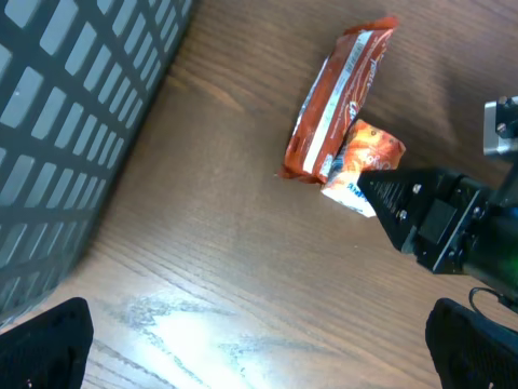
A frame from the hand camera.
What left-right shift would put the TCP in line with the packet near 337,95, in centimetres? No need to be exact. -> right by 7 cm
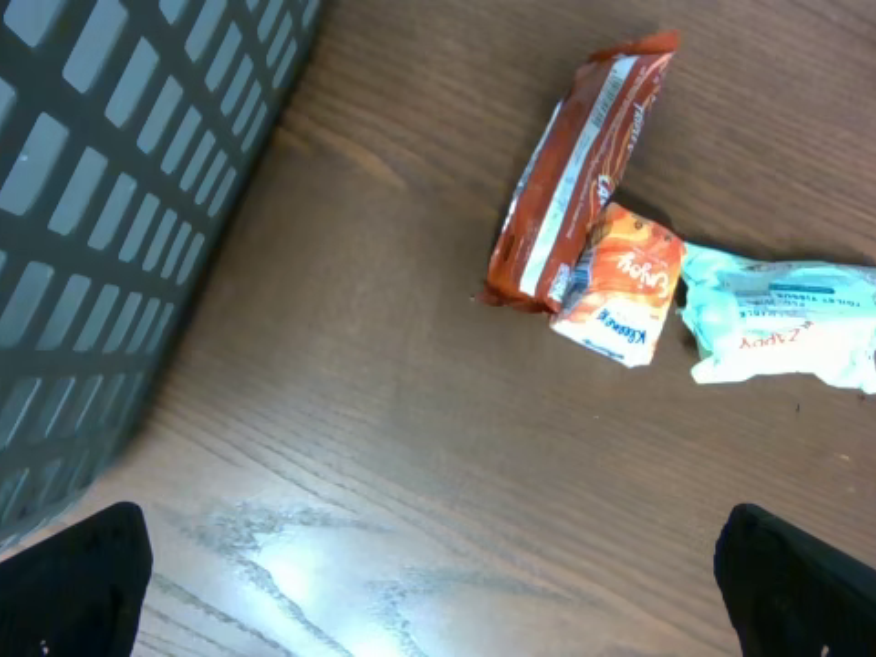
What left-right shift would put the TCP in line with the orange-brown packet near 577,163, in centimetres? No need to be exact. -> right by 8 cm
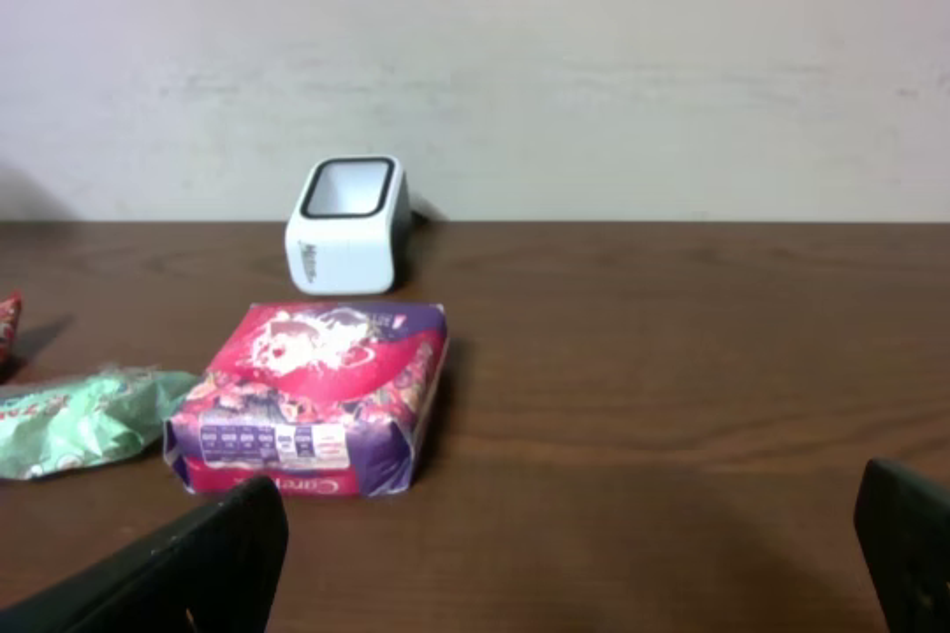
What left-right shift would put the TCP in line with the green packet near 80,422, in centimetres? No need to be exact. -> left by 26 cm
